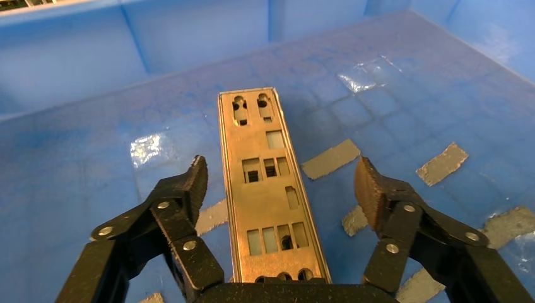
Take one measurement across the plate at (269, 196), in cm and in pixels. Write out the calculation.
Physical span: about 4.6 cm
Edge pixels: (226, 192), (302, 184)
Span in the image = sqrt((302 - 226)^2 + (192 - 184)^2) = 76 px
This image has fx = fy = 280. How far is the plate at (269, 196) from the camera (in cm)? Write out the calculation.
Distance from the camera = focal length * physical span / span in the image = 280 * 4.6 / 76 = 16.9 cm
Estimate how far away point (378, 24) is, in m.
0.315
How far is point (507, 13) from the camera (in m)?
0.259
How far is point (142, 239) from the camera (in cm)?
10.4
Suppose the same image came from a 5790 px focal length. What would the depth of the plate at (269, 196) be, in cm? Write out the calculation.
Distance from the camera = focal length * physical span / span in the image = 5790 * 4.6 / 76 = 350.4 cm
